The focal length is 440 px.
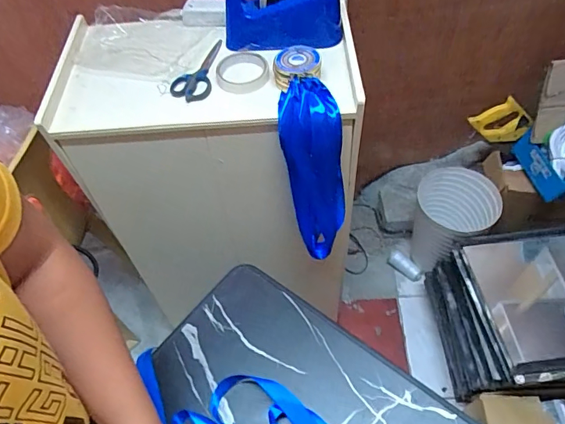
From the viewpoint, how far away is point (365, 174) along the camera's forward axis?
1.576 metres

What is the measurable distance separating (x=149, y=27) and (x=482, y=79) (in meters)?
0.968

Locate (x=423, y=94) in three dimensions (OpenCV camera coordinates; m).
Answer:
(0.436, -0.364, 1.374)

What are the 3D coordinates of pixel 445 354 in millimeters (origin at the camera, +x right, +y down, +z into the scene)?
(442, 386, 1202)

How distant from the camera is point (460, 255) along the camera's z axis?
1.130 meters

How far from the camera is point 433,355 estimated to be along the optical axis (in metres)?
1.257

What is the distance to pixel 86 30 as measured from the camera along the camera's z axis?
0.903 metres

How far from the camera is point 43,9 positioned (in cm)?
113.7

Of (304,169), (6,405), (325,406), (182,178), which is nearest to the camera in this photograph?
(6,405)

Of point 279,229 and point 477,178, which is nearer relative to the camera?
point 279,229

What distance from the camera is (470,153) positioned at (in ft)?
4.836

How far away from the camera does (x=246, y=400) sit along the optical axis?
579 millimetres

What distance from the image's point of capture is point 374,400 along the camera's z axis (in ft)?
1.860

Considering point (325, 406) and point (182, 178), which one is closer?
point (325, 406)

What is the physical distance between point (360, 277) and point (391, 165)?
40.6cm

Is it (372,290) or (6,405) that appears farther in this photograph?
(372,290)

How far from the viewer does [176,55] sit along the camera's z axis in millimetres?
839

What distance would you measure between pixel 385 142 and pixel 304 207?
0.748 meters

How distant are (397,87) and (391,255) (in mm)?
539

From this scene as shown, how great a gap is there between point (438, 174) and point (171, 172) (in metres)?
0.733

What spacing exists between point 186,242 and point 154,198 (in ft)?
0.455

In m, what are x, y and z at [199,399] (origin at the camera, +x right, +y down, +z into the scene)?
(-0.111, 0.250, 0.589)

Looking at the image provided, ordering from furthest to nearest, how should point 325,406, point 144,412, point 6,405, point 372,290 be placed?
1. point 372,290
2. point 325,406
3. point 144,412
4. point 6,405
